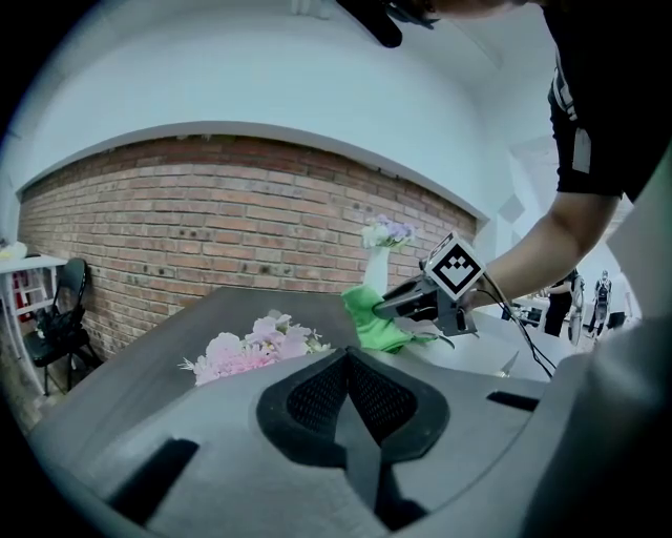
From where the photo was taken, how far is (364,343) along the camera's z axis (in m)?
0.297

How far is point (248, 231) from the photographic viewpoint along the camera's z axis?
61.1 cm

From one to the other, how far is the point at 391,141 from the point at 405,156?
0.337 ft

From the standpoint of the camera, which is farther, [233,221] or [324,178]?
[324,178]

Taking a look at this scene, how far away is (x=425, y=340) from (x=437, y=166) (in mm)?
952

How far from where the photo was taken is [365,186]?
757 millimetres

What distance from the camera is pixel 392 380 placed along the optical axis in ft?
0.219

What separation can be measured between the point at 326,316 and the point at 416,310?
0.287 meters

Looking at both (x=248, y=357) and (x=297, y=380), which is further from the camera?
(x=248, y=357)

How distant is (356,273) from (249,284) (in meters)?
0.501

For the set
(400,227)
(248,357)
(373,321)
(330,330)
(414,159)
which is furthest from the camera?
(414,159)

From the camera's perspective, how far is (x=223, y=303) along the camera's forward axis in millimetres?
425

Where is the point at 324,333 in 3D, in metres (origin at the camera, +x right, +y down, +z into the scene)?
(-0.039, 0.151, 0.360)

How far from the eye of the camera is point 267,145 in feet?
1.912

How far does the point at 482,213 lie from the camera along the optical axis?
0.938 m

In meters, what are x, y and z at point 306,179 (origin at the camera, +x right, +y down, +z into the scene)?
(-0.162, -0.416, 0.662)

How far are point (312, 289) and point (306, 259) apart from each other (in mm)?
144

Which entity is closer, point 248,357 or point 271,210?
point 248,357

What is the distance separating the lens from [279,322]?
0.623 ft

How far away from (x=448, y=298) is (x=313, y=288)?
0.596 metres

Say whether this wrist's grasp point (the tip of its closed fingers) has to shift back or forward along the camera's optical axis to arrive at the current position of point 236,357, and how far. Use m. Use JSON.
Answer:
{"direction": "forward", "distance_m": 0.030}

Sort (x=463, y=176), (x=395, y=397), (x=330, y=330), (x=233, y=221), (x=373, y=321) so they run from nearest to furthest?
(x=395, y=397) → (x=373, y=321) → (x=330, y=330) → (x=233, y=221) → (x=463, y=176)

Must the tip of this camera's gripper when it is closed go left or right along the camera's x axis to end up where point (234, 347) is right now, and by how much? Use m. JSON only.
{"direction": "left", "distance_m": 0.126}

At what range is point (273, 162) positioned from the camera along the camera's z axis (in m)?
0.606

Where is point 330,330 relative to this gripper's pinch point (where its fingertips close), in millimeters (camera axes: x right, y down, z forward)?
(-36, 97, 268)

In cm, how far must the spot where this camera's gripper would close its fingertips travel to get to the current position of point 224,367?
14.3

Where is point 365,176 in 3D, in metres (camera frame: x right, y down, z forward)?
(0.127, -0.488, 0.751)
